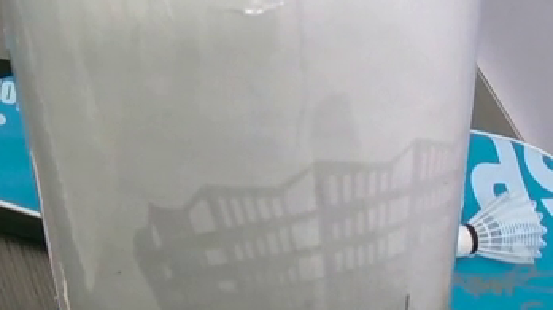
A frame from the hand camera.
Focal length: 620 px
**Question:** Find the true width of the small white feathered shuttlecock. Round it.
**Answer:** That'd be about 6 centimetres.

